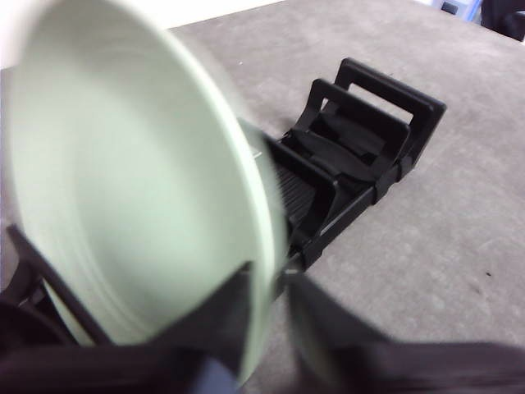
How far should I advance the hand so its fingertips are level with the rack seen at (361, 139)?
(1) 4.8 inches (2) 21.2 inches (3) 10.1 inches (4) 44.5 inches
3
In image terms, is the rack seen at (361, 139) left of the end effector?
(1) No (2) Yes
1
